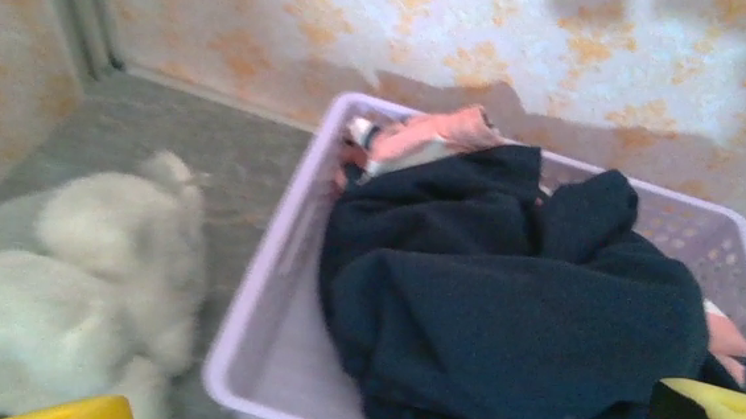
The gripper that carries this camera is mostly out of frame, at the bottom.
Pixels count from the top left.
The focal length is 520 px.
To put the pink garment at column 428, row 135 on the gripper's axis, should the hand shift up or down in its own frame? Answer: down
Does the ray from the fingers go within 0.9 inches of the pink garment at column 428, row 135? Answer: no
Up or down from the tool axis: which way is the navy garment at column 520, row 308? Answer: down
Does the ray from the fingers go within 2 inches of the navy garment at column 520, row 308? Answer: no
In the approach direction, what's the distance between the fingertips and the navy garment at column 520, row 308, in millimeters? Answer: 143
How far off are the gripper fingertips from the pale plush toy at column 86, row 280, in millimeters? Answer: 208
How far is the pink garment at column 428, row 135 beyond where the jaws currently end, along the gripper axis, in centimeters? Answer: 30.1
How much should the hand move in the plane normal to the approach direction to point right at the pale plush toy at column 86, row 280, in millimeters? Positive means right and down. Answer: -144, 63
